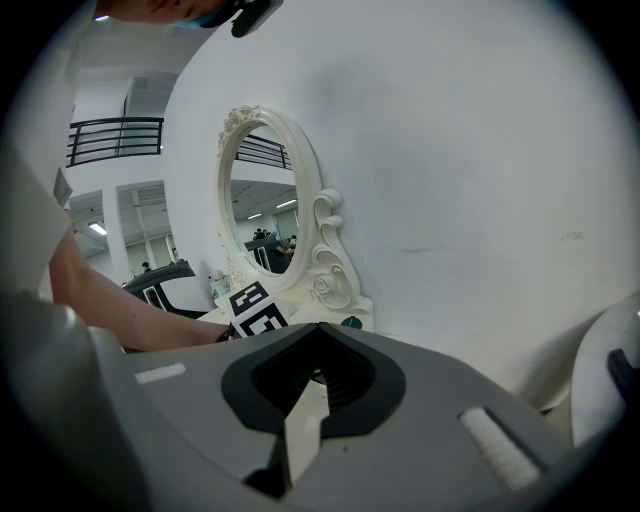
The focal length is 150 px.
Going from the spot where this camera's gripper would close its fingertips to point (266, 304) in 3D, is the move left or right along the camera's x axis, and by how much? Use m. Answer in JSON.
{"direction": "left", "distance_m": 0.057}

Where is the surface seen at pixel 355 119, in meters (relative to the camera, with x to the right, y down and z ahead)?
(0.084, -0.298, 0.272)

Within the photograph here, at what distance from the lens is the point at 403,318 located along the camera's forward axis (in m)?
0.358

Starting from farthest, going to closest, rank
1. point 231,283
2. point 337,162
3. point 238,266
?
1. point 231,283
2. point 238,266
3. point 337,162

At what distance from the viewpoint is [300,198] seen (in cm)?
36.7

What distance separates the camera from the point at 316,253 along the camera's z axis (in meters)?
0.394

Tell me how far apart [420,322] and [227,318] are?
0.788 meters

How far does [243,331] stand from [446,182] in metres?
0.421

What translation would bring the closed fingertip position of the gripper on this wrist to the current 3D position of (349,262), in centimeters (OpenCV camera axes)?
(8.6, -2.5, 27.2)

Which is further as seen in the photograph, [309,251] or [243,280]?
[243,280]

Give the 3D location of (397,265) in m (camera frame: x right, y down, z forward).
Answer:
(0.189, 0.033, 0.337)

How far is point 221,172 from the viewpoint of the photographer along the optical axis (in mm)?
558

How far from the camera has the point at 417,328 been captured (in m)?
0.341

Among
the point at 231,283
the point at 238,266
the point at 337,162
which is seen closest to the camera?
the point at 337,162

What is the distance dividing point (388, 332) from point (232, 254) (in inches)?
27.27

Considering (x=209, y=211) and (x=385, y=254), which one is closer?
(x=385, y=254)

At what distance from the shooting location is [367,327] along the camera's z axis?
33.8cm

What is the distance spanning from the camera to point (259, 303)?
0.174 m

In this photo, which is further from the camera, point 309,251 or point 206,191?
point 206,191

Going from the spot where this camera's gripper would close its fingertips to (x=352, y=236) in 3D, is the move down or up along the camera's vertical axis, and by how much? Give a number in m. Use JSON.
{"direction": "up", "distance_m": 0.091}

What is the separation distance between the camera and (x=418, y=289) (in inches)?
12.68

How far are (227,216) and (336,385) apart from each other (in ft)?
2.482

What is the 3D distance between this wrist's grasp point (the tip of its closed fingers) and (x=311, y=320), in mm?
341

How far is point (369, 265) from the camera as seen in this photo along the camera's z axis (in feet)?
1.225

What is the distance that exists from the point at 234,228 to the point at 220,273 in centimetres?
28.2

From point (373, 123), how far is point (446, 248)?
31.3cm

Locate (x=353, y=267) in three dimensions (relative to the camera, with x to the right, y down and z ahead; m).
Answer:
(0.094, 0.043, 0.397)
